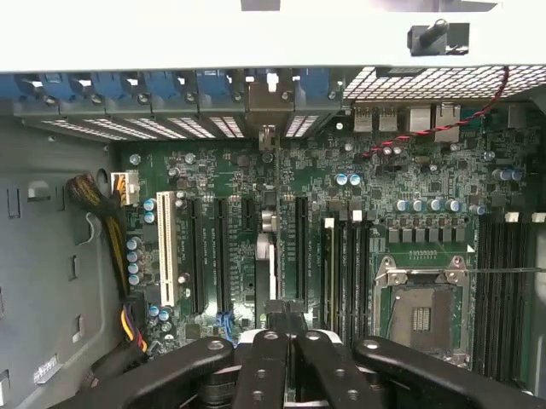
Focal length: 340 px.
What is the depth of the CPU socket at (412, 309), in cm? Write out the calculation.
Actual size ≈ 7.7 cm
Edge pixels: (374, 308), (469, 311)
Apparent size = √((469 − 374)² + (311 − 308)²) = 95 px
Depth = focal length × actual size ÷ apparent size = 340 × 7.7 ÷ 95 = 27.6 cm
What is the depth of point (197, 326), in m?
0.264
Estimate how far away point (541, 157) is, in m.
0.256
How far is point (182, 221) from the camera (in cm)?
25.7
